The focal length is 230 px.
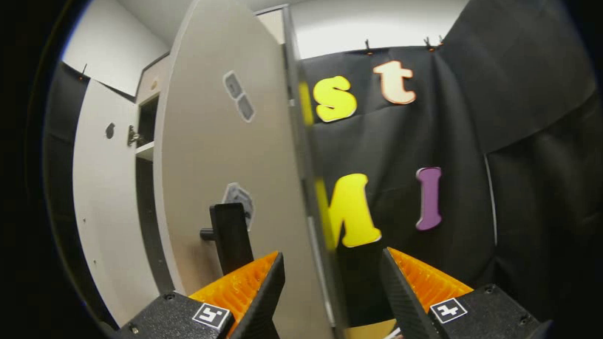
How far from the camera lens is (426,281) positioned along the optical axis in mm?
88

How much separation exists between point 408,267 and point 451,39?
3.930ft

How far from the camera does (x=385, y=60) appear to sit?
86.5 cm

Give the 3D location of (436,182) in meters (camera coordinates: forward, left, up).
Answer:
(0.775, -0.535, -0.054)

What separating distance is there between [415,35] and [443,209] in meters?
1.032

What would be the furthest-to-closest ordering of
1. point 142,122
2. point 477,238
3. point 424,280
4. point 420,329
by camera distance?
point 477,238 > point 142,122 > point 424,280 > point 420,329

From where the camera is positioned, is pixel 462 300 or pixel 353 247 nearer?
pixel 462 300

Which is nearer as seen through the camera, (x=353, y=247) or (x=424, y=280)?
(x=424, y=280)

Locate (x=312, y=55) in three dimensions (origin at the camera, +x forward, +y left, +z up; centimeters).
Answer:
(92.3, -3.6, 61.5)

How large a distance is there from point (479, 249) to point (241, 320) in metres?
1.088

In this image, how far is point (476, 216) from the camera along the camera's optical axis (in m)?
0.721

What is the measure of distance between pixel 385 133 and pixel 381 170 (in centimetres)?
16.9

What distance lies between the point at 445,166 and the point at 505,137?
0.329 metres

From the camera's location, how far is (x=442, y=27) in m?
0.825

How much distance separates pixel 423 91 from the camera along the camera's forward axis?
820mm

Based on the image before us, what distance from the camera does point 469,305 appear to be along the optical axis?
0.052m

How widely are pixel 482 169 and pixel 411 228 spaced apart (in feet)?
1.499

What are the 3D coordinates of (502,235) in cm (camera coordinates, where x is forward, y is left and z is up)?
(62.7, -89.5, -33.7)

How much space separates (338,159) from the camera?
831 millimetres

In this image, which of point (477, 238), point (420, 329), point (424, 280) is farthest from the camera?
point (477, 238)

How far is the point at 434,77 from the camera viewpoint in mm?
818

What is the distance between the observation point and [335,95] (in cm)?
86.6

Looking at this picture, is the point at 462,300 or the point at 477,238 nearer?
the point at 462,300
